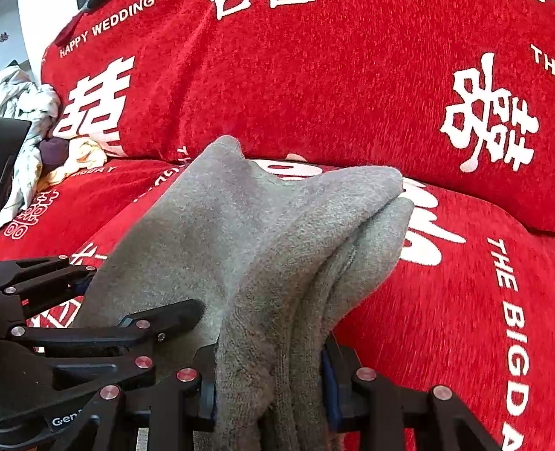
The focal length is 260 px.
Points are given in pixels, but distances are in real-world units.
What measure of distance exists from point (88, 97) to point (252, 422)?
84.8cm

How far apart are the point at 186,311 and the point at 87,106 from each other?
0.76 metres

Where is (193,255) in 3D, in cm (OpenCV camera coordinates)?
(-5.3, 1.8, 15.9)

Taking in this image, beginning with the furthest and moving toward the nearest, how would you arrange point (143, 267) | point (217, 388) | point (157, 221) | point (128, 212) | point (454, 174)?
point (128, 212), point (454, 174), point (157, 221), point (143, 267), point (217, 388)

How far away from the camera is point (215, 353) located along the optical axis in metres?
0.09

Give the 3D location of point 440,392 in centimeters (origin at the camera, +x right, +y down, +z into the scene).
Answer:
(5.3, 5.1, 5.9)

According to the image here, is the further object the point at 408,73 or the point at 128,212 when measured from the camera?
the point at 128,212

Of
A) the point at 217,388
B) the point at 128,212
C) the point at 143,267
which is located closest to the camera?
the point at 217,388

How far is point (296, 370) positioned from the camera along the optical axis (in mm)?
82

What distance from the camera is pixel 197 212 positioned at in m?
0.18

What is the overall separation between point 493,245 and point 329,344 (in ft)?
1.09

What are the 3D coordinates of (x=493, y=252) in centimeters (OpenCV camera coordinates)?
(28.4, 2.5, 25.8)

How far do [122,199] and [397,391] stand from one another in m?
0.54

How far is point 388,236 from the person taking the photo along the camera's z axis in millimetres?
115

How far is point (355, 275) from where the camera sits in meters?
0.11

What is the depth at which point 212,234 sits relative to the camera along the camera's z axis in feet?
0.56

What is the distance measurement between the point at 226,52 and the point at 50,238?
1.566ft

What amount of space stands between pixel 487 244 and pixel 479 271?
0.07 metres

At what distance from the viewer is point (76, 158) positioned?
0.58 metres

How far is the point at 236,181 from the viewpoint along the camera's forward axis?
0.22 m

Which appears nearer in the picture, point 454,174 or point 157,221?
point 157,221

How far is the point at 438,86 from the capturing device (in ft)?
0.98

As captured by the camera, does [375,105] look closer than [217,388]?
No
